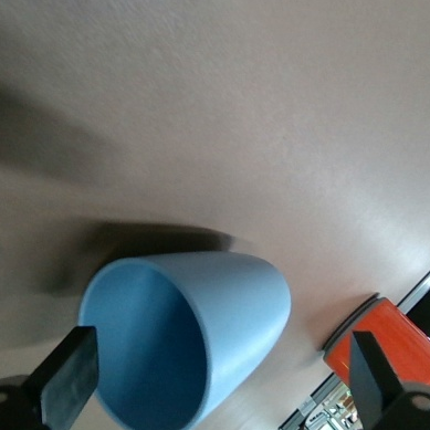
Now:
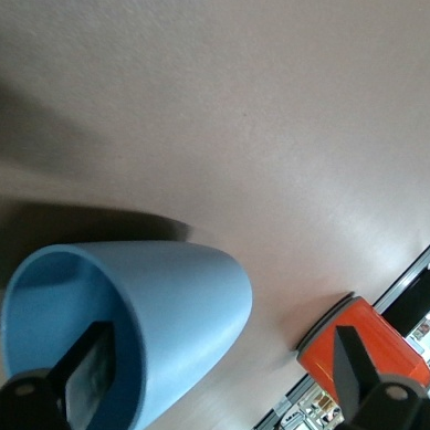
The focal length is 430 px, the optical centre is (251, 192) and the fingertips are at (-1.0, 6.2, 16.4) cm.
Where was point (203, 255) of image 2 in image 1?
[249, 264]
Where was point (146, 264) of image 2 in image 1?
[204, 274]
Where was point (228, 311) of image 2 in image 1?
[272, 314]
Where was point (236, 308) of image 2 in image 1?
[278, 311]
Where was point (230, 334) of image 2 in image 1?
[274, 334]
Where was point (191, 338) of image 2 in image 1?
[244, 339]
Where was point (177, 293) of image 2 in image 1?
[230, 299]
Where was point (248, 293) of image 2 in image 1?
[287, 297]
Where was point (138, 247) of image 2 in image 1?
[194, 258]
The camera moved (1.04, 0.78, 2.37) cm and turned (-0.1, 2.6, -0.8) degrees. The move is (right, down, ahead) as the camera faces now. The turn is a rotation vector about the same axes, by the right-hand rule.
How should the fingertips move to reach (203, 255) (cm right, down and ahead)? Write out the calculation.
In image 1: (249, 264)
Lens distortion: small
With the camera's turn undone = (249, 264) rotated by (0.1, -2.6, 0.8) degrees = (228, 263)
Shift in x = 228 - 203 = 25 px
Pixels from centre = 228 - 251 = -23 px
Depth = (focal length * move right - pixels from centre * move ahead) / shift = (430 * 1.04 - (-23) * 2.37) / 25 = (447.2 - (-54.51)) / 25 = 501.71 / 25 = 20.1 cm
Right of the camera = (x - centre x) * depth / focal length = (203 - 251) * 20.1 / 430 = -2.2 cm
Down from the camera = (y - centre y) * depth / focal length = (255 - 192) * 20.1 / 430 = 2.9 cm
Offset = (right, down, depth) - fingertips = (-2.2, 2.9, 20.1) - (-1.0, 6.2, 16.4) = (-1.2, -3.3, 3.7) cm
Between the fingers? no
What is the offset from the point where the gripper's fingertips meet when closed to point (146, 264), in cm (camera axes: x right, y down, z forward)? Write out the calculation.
In image 1: (204, 274)
Lens distortion: small
With the camera's turn undone = (204, 274) rotated by (0.1, -2.6, 0.8) degrees = (183, 273)
Shift in x = 183 - 146 = 37 px
Pixels from centre = 183 - 251 = -68 px
Depth = (focal length * move right - pixels from centre * move ahead) / shift = (430 * 1.04 - (-68) * 2.37) / 37 = (447.2 - (-161.16)) / 37 = 608.36 / 37 = 16.4 cm
Right of the camera = (x - centre x) * depth / focal length = (146 - 251) * 16.4 / 430 = -4.0 cm
Down from the camera = (y - centre y) * depth / focal length = (264 - 192) * 16.4 / 430 = 2.7 cm
Offset = (right, down, depth) - fingertips = (-4.0, 2.7, 16.4) - (-1.0, 6.2, 16.4) = (-3.0, -3.5, 0.0) cm
Between the fingers? no
